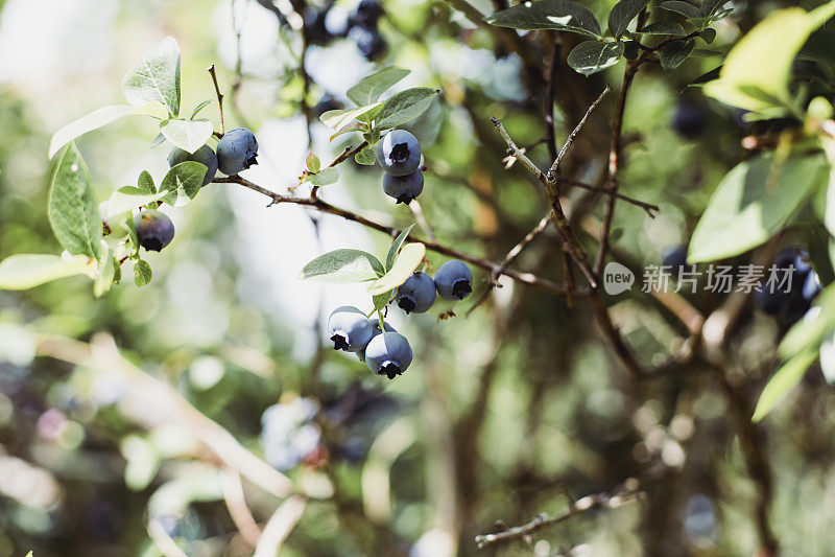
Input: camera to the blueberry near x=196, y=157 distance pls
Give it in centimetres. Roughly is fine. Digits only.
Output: 23
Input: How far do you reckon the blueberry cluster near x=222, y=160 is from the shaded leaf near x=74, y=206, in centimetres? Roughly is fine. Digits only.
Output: 4
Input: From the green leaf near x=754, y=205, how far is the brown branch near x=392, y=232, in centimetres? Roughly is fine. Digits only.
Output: 12
